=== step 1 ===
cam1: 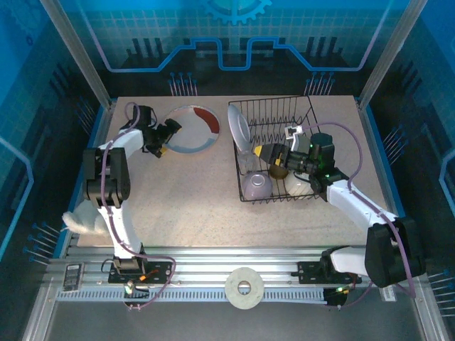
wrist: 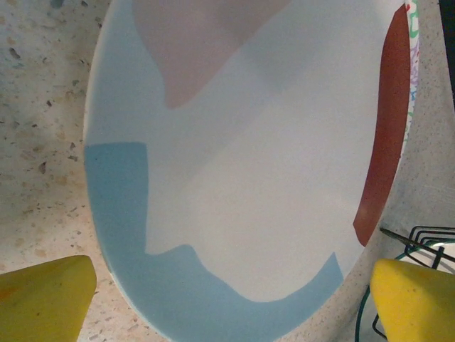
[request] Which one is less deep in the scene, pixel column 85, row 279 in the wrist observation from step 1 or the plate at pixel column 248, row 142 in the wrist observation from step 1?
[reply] Pixel column 85, row 279 in the wrist observation from step 1
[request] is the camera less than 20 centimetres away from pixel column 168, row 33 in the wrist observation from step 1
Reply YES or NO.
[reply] YES
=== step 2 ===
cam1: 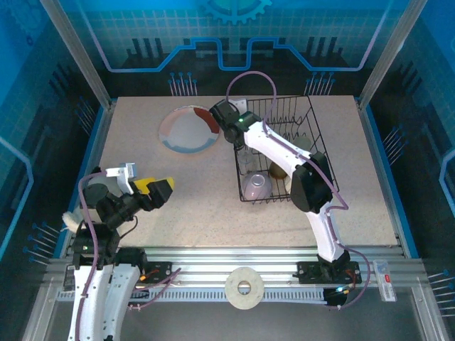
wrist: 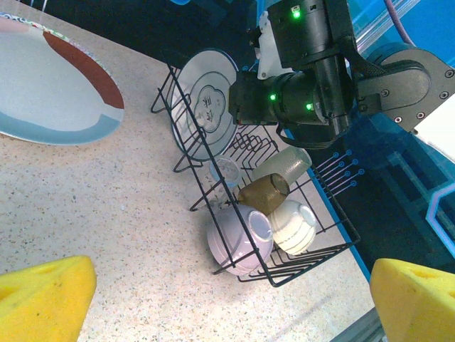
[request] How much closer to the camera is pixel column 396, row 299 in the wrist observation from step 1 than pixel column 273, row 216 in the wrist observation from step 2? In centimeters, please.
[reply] 46.4 centimetres
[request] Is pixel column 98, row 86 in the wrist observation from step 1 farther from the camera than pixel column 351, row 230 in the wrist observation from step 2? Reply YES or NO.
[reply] NO
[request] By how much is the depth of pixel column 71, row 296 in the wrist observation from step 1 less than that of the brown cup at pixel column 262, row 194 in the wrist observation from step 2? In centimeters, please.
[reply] 42.4 centimetres
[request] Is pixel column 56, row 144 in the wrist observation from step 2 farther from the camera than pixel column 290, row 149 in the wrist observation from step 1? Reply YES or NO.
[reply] YES
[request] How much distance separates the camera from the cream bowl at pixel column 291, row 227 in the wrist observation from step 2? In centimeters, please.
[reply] 52.3 centimetres
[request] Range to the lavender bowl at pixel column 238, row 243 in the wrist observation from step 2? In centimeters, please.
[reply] 40.5 centimetres
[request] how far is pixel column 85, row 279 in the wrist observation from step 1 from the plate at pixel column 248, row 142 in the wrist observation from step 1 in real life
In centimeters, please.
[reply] 9.4 centimetres
